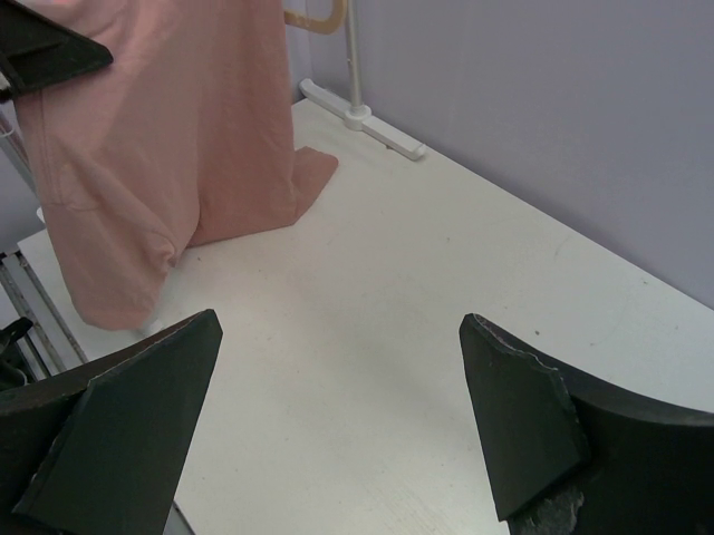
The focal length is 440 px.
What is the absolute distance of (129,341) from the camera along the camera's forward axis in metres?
0.617

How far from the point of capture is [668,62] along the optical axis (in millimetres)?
517

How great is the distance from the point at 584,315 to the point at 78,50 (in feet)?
2.161

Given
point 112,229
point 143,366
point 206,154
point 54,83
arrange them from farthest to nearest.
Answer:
point 206,154 → point 112,229 → point 54,83 → point 143,366

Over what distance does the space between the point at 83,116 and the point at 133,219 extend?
115mm

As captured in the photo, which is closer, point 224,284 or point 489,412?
point 489,412

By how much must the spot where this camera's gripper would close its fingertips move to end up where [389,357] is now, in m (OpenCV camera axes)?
(0.050, 0.096, 0.444)

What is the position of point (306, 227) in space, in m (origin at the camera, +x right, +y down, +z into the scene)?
(-0.087, -0.079, 0.748)

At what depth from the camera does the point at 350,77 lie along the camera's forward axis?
2.769 ft

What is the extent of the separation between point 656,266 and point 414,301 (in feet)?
1.260

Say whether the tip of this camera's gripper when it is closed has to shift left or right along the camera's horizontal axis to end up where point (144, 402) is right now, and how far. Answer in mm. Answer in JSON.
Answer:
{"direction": "left", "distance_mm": 42}

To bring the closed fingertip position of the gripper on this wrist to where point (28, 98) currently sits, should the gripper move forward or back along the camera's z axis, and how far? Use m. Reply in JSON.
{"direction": "forward", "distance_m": 0.170}

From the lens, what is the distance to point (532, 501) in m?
0.090

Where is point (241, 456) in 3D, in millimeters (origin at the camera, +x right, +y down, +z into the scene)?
(-138, 217, 517)

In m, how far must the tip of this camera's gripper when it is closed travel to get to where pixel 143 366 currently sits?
0.067

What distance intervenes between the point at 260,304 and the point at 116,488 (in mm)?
573

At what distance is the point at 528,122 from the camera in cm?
70.0

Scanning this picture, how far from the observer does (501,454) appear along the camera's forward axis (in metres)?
0.110

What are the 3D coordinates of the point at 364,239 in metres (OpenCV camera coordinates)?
(0.011, -0.058, 0.730)

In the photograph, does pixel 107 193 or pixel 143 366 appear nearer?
pixel 143 366

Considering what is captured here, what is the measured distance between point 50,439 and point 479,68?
78.0cm

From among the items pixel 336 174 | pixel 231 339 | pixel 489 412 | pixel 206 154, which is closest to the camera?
pixel 489 412

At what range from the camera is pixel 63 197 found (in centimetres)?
37.5

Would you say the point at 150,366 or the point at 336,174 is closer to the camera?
the point at 150,366

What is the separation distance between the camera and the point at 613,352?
591mm

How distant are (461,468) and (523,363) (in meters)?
0.463

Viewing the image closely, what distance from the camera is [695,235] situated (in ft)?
1.978
